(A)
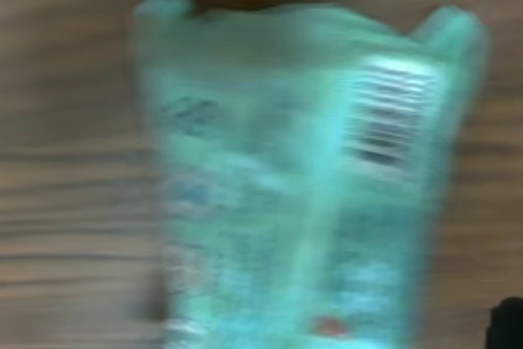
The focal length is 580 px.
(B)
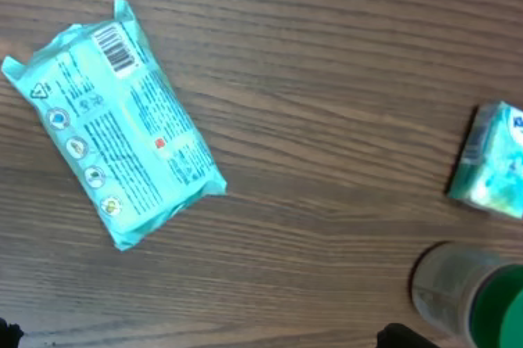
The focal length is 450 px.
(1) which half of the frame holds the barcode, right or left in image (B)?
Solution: left
